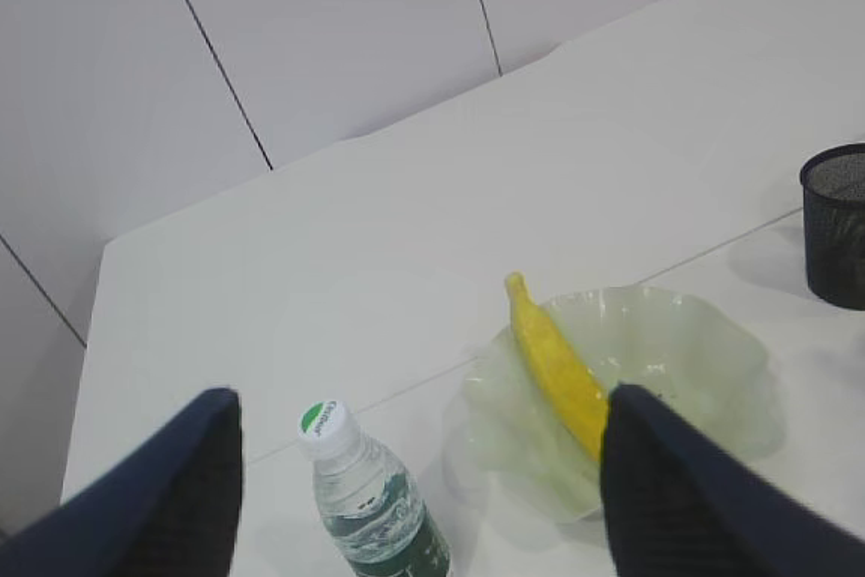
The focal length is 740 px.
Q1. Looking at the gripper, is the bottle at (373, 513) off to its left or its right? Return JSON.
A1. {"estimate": "left"}

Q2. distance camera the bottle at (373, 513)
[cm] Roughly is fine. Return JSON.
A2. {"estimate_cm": 43}

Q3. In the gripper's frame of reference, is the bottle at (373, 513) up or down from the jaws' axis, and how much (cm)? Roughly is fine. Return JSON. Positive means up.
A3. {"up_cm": -22}

